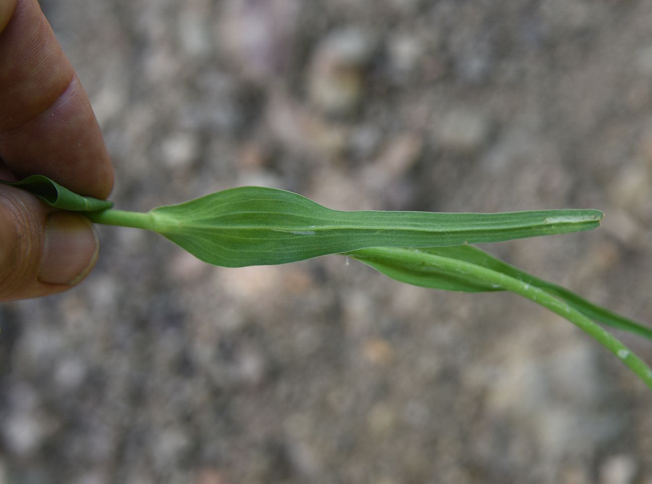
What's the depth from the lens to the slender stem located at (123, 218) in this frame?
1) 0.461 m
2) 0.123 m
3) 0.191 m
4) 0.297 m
3) 0.191 m
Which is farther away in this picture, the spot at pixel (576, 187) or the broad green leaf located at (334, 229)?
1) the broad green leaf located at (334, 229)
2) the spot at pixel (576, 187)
2) the spot at pixel (576, 187)
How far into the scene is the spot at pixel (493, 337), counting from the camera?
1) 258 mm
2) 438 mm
1) 258 mm
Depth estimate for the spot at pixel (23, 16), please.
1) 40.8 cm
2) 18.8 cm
2) 18.8 cm
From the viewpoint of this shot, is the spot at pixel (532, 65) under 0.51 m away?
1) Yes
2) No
1) Yes
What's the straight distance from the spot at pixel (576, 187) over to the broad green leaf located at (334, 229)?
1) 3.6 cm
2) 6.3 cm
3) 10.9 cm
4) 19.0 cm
3) 10.9 cm
